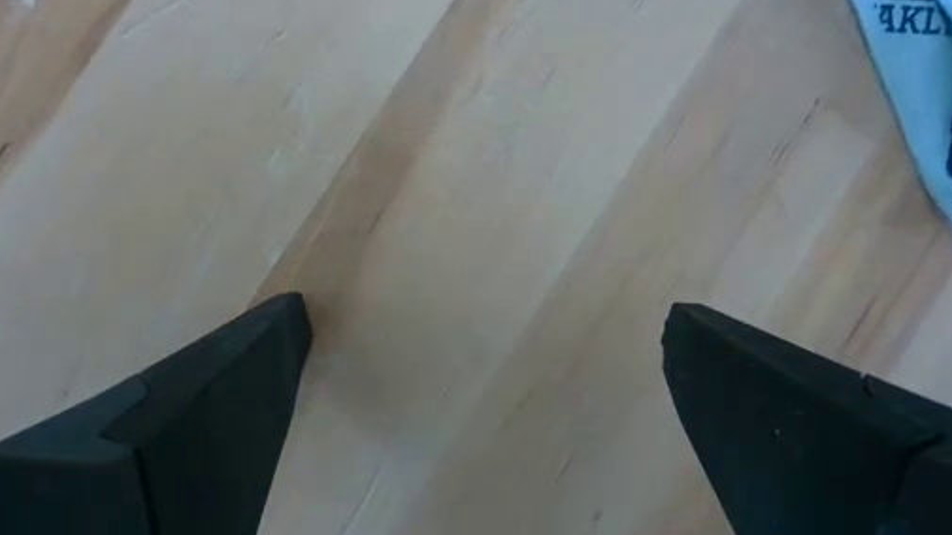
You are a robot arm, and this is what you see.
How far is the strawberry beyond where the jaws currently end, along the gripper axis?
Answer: can't see any strawberry
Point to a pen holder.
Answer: no pen holder in view
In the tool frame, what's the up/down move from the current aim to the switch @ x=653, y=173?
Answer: no switch in this image
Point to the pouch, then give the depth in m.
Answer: x=951, y=42, 0.123 meters
